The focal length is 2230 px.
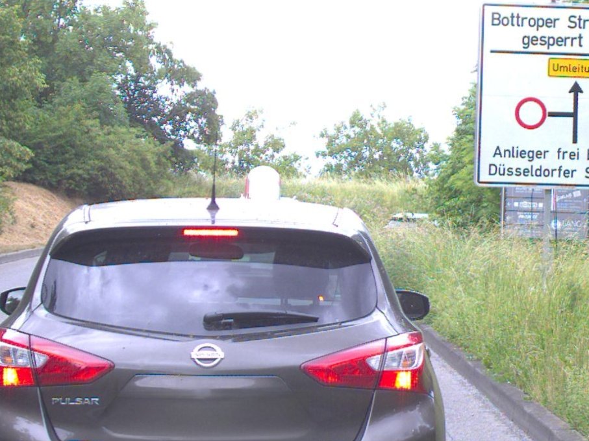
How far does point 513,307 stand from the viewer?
66.1 ft

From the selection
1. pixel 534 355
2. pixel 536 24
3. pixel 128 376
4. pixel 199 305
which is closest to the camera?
pixel 128 376

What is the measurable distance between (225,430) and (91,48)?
7051cm

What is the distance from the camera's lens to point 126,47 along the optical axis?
78419 mm

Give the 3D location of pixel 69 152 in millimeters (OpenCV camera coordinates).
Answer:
(-7368, -2230, 73274)

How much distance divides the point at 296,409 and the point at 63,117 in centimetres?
6574

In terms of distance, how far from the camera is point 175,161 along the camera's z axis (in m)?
77.5

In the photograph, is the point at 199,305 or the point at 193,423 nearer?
the point at 193,423

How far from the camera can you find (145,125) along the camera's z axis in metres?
75.6

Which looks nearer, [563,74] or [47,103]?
[563,74]

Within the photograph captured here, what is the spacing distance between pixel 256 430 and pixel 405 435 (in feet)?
1.74

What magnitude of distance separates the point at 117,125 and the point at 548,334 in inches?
2307

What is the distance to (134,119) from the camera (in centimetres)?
7648

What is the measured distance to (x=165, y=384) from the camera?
772 centimetres

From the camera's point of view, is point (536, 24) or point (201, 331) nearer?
point (201, 331)

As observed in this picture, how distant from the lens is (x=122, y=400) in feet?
25.5

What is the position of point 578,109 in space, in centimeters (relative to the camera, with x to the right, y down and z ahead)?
(309, -119, 2410)

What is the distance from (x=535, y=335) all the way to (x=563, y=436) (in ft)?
11.4

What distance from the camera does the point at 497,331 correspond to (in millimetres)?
20590

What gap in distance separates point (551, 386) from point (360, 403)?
26.5ft

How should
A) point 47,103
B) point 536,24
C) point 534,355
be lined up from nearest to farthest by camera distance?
1. point 534,355
2. point 536,24
3. point 47,103

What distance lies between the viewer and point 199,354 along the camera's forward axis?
25.6 ft

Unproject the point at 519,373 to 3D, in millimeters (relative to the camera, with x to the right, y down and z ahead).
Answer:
(1796, 1213, 17721)
